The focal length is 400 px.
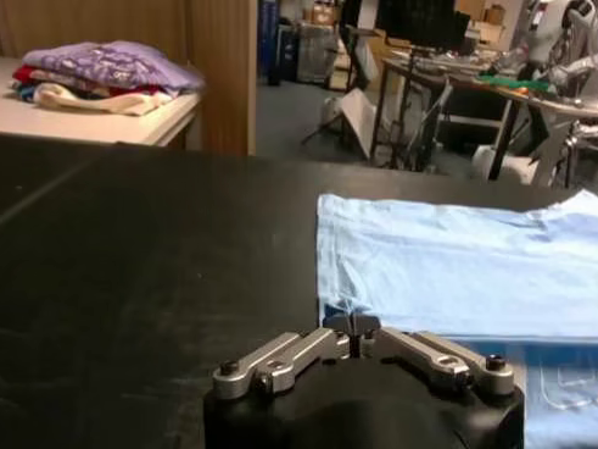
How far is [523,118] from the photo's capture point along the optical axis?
291.4 cm

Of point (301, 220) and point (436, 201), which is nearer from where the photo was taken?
point (301, 220)

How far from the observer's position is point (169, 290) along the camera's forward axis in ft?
0.994

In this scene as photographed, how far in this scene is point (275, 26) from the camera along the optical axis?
6.421 metres

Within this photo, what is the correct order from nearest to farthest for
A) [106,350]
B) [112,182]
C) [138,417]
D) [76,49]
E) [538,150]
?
[138,417]
[106,350]
[112,182]
[76,49]
[538,150]

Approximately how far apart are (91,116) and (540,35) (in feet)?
8.975

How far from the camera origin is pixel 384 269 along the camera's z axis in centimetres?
35.1

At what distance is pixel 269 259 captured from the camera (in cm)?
35.5

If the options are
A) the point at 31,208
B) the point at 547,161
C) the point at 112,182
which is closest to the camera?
the point at 31,208

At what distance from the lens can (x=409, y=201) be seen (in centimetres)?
47.7

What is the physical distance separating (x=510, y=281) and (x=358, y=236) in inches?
5.82

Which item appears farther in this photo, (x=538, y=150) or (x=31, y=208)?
(x=538, y=150)

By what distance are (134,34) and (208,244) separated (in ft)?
3.609

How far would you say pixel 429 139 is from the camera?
217.3cm

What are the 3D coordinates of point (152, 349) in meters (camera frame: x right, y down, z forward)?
(-0.088, 0.076, 0.252)

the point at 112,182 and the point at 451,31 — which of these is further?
the point at 451,31

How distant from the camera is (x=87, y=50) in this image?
78.0 cm

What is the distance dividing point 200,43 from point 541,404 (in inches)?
47.59

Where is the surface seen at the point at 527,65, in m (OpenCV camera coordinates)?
(1.561, -1.084, 2.588)

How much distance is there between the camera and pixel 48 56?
2.348 ft

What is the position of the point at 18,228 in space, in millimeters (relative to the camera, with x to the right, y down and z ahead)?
(-237, 4, 360)

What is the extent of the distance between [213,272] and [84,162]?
279 mm

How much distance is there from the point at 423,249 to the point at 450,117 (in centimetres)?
384.7
